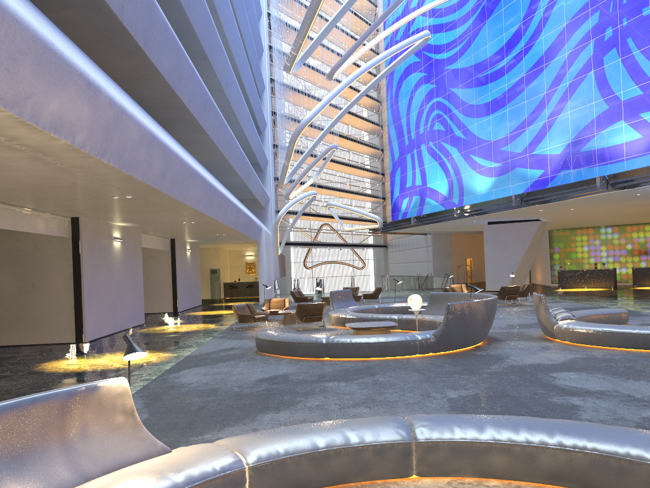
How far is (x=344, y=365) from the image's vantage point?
33.1 feet

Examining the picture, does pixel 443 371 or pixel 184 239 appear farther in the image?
pixel 184 239

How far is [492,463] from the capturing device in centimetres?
437

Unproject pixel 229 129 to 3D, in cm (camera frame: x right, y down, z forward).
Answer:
(-333, -465, 1964)

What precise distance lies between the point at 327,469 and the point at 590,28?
24.4 meters

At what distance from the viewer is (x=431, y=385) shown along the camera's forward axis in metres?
8.09

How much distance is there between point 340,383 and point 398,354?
2310 millimetres

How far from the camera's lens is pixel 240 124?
26.0 m

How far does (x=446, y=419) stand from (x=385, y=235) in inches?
2204

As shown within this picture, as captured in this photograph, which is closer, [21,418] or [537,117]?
[21,418]

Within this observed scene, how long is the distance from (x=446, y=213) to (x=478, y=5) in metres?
11.3

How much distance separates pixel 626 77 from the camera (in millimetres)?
21505

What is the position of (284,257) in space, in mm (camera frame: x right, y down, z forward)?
(-3978, -604, 54664)

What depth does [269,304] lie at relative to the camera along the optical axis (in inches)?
789

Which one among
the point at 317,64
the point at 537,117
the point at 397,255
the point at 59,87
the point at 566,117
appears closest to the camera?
the point at 59,87

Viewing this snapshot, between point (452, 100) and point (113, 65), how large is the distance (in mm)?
24011

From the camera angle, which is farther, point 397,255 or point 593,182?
point 397,255

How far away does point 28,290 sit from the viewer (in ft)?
50.3

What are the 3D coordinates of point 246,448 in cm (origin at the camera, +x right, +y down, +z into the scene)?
(-59, 140, 423)

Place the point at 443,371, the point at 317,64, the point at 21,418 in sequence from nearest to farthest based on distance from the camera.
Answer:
the point at 21,418 < the point at 443,371 < the point at 317,64

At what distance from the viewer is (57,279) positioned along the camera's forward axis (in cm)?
1533

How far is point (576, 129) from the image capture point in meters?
24.0

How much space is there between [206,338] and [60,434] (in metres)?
11.4
